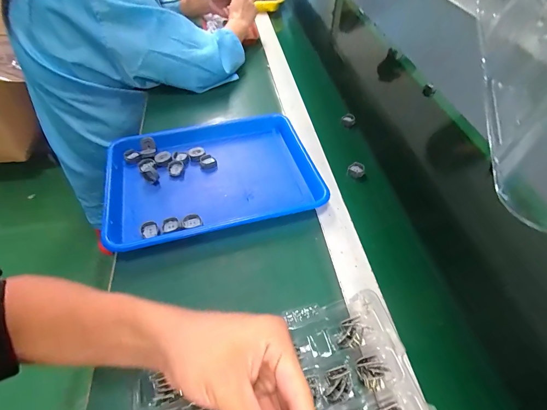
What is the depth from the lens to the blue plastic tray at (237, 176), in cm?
51.9
